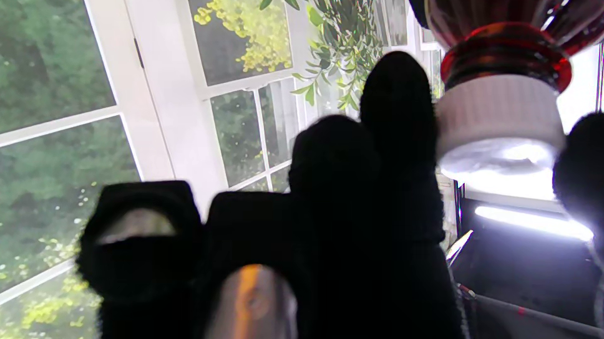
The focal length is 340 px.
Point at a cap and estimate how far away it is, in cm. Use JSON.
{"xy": [498, 115], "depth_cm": 10.3}
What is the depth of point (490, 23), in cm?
12.3
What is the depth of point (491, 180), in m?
0.115
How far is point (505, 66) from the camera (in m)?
0.113
